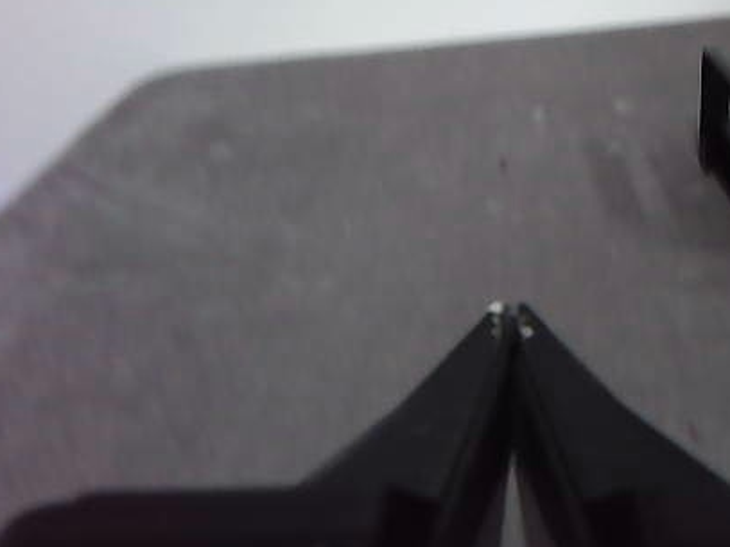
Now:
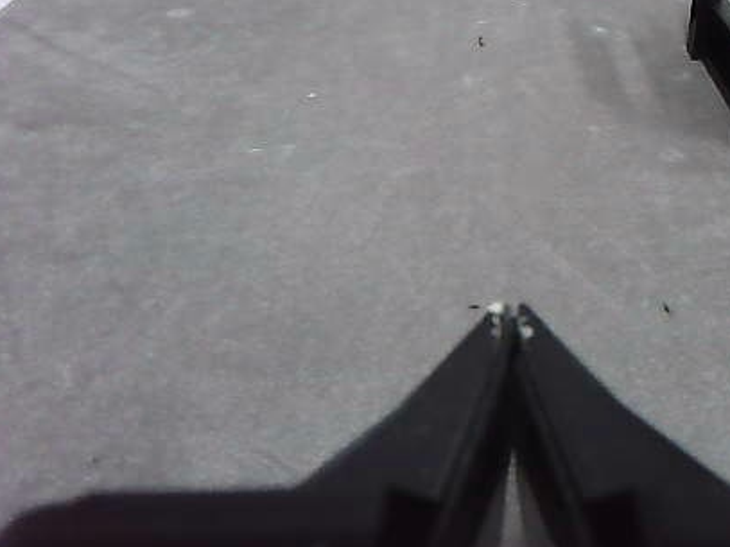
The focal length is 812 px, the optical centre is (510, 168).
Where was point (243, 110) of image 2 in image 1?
[284, 246]
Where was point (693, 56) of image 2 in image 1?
[705, 171]
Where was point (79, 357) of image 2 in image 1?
hidden
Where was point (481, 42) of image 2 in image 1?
[504, 165]
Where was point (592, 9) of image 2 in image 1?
[607, 127]
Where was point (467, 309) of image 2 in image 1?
hidden
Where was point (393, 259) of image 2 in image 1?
hidden
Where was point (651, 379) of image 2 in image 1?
hidden
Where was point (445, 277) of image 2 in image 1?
hidden
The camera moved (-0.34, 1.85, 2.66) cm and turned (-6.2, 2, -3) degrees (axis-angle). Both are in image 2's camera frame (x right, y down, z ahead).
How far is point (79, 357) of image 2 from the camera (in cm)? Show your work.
In image 1: hidden, so can't triangulate
Depth by eye ≈ 29.3 cm
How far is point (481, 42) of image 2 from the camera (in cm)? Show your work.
In image 1: (504, 165)
Lens distortion: small
With the camera's turn undone = (504, 165) rotated by (6.2, -2, 3) degrees = (478, 76)
Disparity in y = 76 - 42 = 34 px
Pixels from centre = 76 - 168 = -92 px
Depth = (focal length × move down - pixels from centre × move ahead) / disparity = (812 × 1.85 - (-92) × 2.66) / 34 = (1502.2 - (-244.72)) / 34 = 1746.92 / 34 = 51.4 cm
